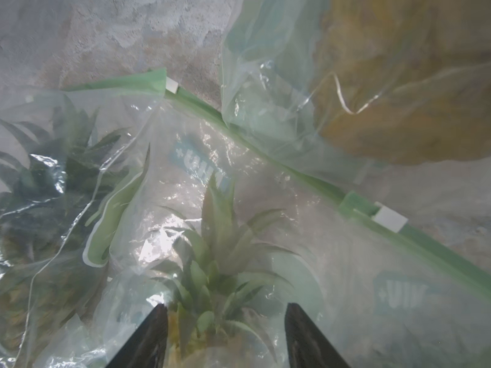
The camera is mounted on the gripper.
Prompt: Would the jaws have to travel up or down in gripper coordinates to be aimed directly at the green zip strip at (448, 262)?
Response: down

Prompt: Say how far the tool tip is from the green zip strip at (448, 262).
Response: roughly 18.9 cm

